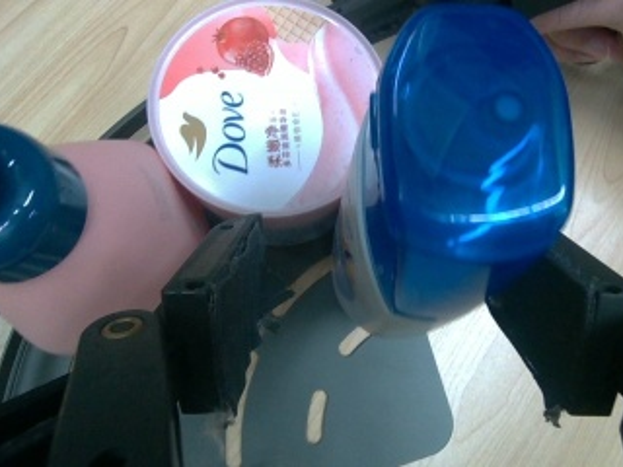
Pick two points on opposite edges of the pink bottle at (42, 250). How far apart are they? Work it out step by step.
True span ≈ 6.2 cm
Edges: (20, 333), (72, 144)
Span in pixels = √((72 − 20)² + (333 − 144)²) = 196 px
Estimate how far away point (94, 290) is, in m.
0.124
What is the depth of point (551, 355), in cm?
8.4
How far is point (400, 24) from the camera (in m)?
0.181
